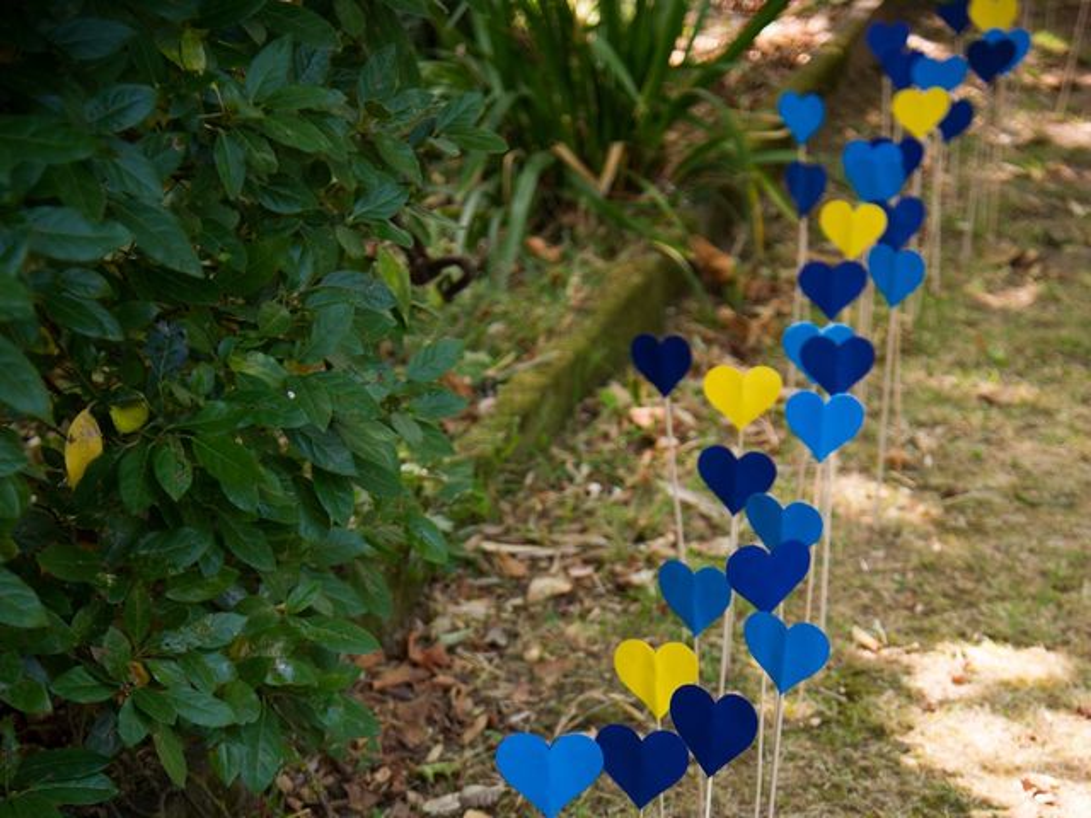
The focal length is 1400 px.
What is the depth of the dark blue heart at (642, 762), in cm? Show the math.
Edge pixels: (603, 727), (661, 796)
Actual span ≈ 12.2 cm
Span in pixels = √((661 - 603)² + (796 - 727)²) = 90 px
Depth = focal length · actual span / span in pixels = 1400 · 12.2 / 90 = 189.8 cm
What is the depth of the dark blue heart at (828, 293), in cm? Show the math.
Edge pixels: (798, 283), (867, 283)
Actual span ≈ 14.8 cm
Span in pixels = 867 - 798 = 69 px
Depth = focal length · actual span / span in pixels = 1400 · 14.8 / 69 = 300.3 cm
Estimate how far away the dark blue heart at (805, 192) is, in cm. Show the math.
Edge pixels: (805, 162), (805, 216)
Actual span ≈ 13.2 cm
Span in pixels = 216 - 162 = 54 px
Depth = focal length · actual span / span in pixels = 1400 · 13.2 / 54 = 342.2 cm
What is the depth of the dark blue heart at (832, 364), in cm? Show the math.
Edge pixels: (799, 359), (874, 359)
Actual span ≈ 14.5 cm
Span in pixels = 874 - 799 = 75 px
Depth = focal length · actual span / span in pixels = 1400 · 14.5 / 75 = 270.7 cm
